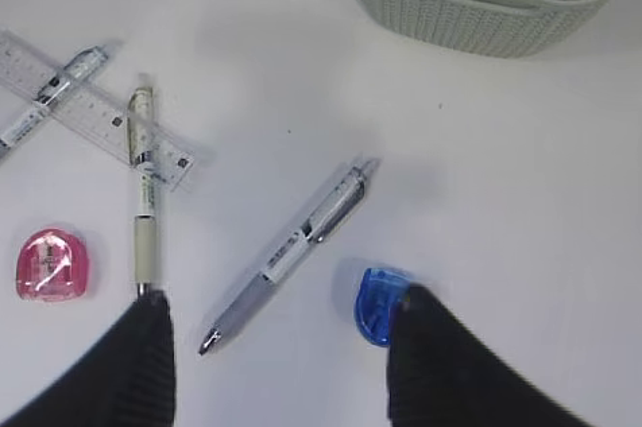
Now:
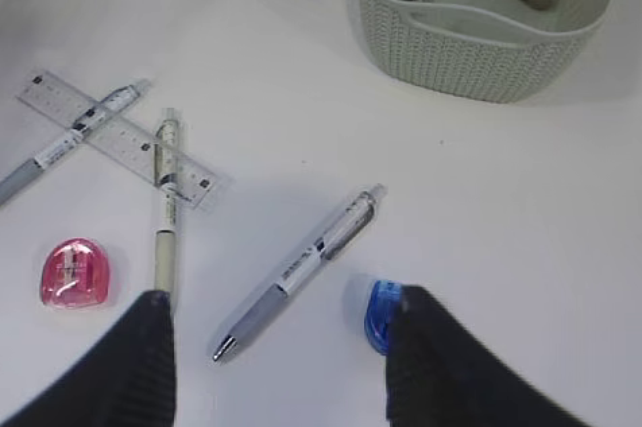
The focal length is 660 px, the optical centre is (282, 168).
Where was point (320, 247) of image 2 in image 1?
[307, 231]
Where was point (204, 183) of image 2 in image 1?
[182, 163]
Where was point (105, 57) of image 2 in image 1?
[68, 12]
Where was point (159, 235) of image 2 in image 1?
[138, 220]
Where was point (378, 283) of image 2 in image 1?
[368, 271]
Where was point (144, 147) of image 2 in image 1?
[116, 122]
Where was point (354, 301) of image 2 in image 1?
[343, 288]
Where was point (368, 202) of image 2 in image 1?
[358, 180]
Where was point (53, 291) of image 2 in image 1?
[30, 285]
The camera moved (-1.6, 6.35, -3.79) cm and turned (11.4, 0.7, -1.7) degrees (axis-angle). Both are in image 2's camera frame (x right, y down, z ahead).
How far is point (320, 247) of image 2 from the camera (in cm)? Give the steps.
Same point in image 1: (307, 231)
Lens distortion: small
Corrected for the turn = (307, 231) rotated by (-11.4, -0.7, 1.7) degrees = (296, 368)
Shift in y = 368 - 247 = 121 px
Pixels from centre = 368 - 168 = 200 px
Depth = (focal length × move down - pixels from centre × move ahead) / shift = (660 × 6.35 - 200 × (-3.79)) / 121 = (4191 - (-758)) / 121 = 4949 / 121 = 40.9 cm
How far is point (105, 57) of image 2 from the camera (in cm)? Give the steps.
Same point in image 1: (68, 12)
Lens distortion: small
Corrected for the turn = (68, 12) rotated by (-11.4, -0.7, 1.7) degrees = (68, 140)
Shift in y = 140 - 57 = 83 px
Pixels from centre = 140 - 168 = -28 px
Depth = (focal length × move down - pixels from centre × move ahead) / shift = (660 × 6.35 - (-28) × (-3.79)) / 83 = (4191 - 106.12) / 83 = 4084.88 / 83 = 49.2 cm
